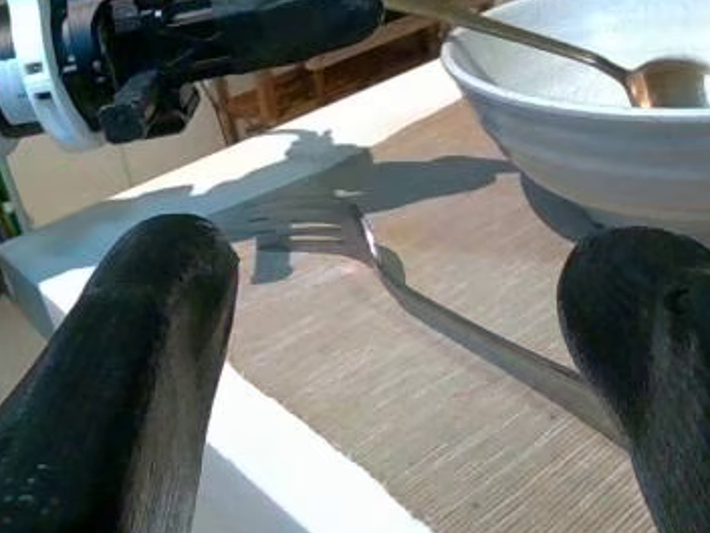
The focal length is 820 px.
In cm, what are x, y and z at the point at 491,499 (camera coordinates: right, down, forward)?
(3.0, 5.1, 18.8)

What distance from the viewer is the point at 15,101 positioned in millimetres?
278

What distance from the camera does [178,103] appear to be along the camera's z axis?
0.28 metres

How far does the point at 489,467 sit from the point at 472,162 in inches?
7.06

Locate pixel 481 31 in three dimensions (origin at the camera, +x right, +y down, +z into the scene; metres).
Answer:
(0.046, -0.087, 0.296)

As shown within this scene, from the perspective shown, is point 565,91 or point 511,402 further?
point 565,91

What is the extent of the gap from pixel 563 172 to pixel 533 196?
78mm

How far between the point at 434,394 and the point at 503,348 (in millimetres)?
26

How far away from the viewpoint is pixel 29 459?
61 millimetres

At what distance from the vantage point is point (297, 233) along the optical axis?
1.031 feet

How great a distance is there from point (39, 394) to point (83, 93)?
224 millimetres

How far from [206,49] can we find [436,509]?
16.2 cm

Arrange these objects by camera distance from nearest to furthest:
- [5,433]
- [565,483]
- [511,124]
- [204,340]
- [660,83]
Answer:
1. [5,433]
2. [204,340]
3. [565,483]
4. [511,124]
5. [660,83]

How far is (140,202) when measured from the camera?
0.37 m

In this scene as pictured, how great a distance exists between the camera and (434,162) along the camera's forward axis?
13.99 inches

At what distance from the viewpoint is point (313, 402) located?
0.23 meters

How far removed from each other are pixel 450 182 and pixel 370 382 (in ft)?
0.42

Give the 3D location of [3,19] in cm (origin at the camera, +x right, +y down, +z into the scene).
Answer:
(-12.3, -8.7, 27.6)

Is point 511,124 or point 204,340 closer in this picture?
point 204,340

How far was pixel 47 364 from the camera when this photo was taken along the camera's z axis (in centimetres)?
7.0

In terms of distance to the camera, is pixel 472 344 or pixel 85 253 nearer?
pixel 472 344

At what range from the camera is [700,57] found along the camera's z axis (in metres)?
0.32

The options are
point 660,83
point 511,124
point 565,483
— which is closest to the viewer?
point 565,483
